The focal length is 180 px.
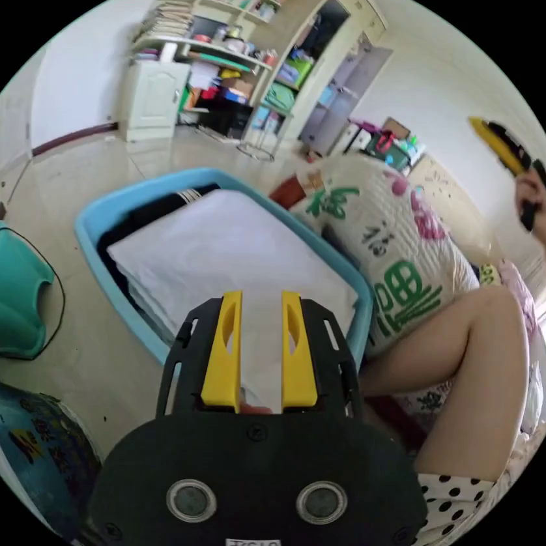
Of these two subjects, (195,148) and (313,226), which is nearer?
(313,226)

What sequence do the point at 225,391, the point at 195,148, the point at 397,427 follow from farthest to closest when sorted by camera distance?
the point at 195,148 > the point at 397,427 > the point at 225,391

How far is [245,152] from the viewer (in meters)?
1.684

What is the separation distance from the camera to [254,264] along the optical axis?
0.342 meters

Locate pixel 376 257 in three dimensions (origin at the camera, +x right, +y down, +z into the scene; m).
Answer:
(0.256, -0.041, 0.416)

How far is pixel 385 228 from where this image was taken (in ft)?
1.286

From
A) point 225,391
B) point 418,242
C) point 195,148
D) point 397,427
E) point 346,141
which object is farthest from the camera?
point 346,141

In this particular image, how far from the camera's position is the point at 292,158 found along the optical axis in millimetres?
2281

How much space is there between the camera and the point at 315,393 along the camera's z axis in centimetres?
5.9

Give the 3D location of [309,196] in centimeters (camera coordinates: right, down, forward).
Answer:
(11.1, -23.2, 52.7)

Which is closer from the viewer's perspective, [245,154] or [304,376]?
[304,376]

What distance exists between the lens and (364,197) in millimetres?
411

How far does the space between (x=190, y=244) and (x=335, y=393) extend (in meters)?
0.329

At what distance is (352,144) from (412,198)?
8.024 ft

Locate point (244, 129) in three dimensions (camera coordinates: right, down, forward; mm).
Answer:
(-292, -1597, 1669)

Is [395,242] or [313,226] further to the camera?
[313,226]

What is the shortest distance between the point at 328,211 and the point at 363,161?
0.568 feet

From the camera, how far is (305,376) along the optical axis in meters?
0.066

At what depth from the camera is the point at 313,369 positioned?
0.069 metres

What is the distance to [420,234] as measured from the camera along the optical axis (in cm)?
34.2

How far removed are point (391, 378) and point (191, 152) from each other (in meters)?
1.882

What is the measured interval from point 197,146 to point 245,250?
1.676 metres

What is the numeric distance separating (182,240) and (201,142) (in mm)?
1789
